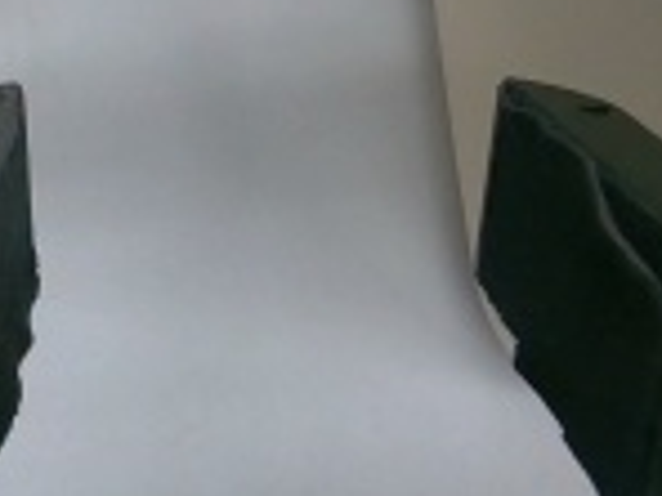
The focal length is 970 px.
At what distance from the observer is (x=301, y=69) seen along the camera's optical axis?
0.679 feet

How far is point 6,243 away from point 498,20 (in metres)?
0.145

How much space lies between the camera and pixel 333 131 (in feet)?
0.680

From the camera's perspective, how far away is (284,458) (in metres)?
0.200

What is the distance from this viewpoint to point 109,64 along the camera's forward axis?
198mm

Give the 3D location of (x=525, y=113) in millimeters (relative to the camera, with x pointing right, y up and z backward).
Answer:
(20, 14, -104)

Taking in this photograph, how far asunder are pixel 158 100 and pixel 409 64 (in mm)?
55

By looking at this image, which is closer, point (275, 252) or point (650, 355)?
point (650, 355)

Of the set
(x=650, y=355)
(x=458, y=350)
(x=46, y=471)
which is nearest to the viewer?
(x=650, y=355)

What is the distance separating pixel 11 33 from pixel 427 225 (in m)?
0.097

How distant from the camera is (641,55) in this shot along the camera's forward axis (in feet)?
0.716

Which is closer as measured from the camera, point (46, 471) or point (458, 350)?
point (46, 471)

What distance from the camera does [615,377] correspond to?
90 millimetres

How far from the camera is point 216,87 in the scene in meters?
0.203

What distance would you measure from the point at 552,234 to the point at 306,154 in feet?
0.363

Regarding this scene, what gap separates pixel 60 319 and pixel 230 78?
0.062 metres

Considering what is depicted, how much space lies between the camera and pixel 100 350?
19.4 cm

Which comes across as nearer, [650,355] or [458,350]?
[650,355]

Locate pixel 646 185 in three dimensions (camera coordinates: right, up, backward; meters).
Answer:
(0.027, 0.006, -0.090)

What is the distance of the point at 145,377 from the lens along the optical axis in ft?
0.641

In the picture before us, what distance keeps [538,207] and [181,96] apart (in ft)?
0.377

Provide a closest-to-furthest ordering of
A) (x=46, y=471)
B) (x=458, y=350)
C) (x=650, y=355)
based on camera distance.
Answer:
1. (x=650, y=355)
2. (x=46, y=471)
3. (x=458, y=350)

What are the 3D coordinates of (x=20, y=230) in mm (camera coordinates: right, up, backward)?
(-33, 2, -98)
